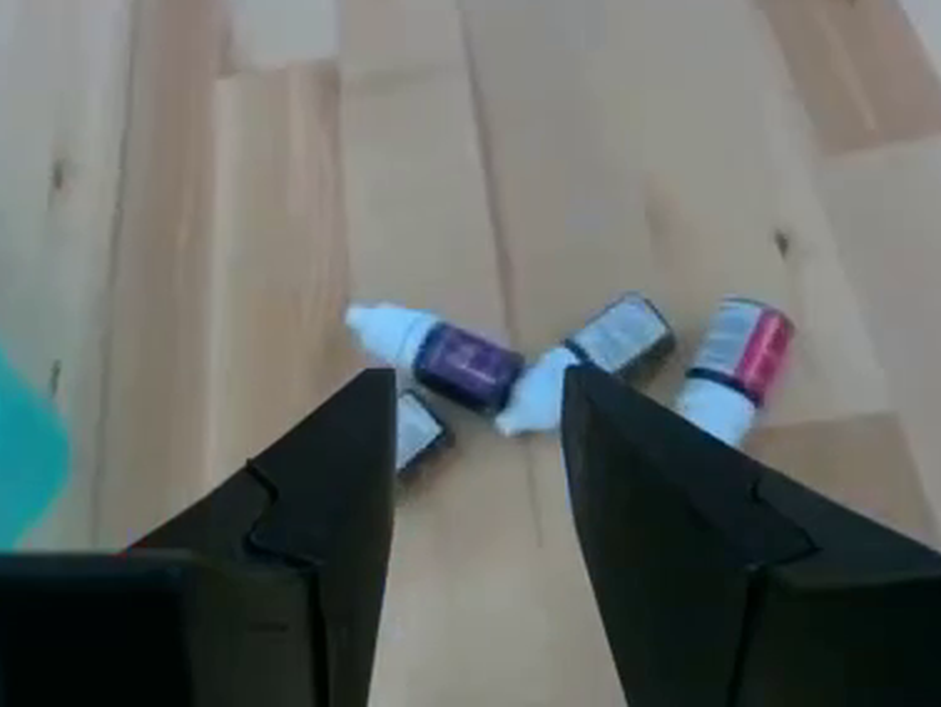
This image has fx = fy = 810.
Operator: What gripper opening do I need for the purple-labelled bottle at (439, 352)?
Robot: Around 1.6 cm.
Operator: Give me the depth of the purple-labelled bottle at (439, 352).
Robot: Around 20.6 cm.
